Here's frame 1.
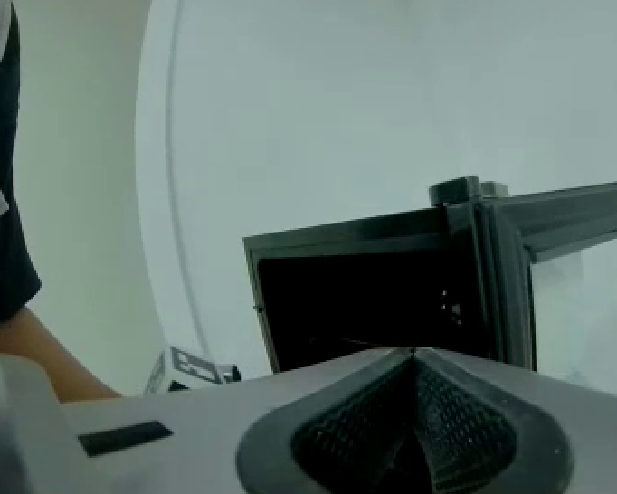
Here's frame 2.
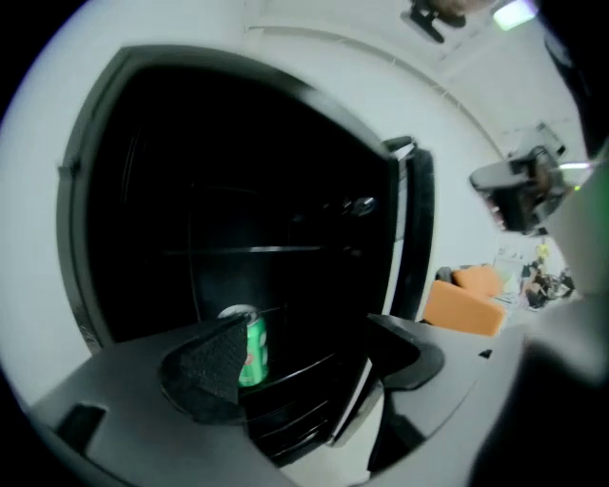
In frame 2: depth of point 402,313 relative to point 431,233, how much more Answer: 0.038 m
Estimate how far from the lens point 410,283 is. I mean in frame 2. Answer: 0.215 m
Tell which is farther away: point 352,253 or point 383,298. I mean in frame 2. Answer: point 352,253
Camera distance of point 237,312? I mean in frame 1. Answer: 0.823 m
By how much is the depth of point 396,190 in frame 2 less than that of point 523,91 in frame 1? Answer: 0.375 m
